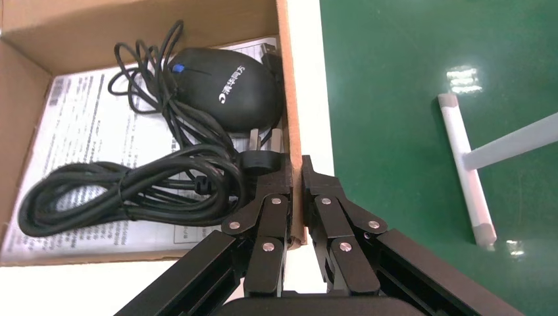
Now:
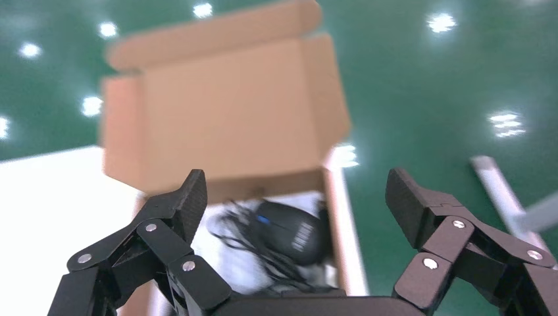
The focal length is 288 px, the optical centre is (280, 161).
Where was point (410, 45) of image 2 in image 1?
out of view
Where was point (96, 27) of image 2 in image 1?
out of view
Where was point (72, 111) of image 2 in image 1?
out of view
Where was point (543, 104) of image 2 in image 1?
[516, 49]
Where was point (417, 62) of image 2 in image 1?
out of view
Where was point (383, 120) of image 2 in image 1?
[359, 41]
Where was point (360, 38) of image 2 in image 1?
out of view
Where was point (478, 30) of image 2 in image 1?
out of view
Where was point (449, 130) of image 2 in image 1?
[423, 62]
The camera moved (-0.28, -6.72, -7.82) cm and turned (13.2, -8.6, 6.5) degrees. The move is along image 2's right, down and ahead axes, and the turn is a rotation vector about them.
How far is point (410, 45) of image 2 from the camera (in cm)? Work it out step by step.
Same point in image 1: out of view, so can't triangulate
Depth by eye: about 124.6 cm
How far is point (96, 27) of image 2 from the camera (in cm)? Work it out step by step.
Same point in image 1: out of view, so can't triangulate
Depth by eye: about 161.9 cm
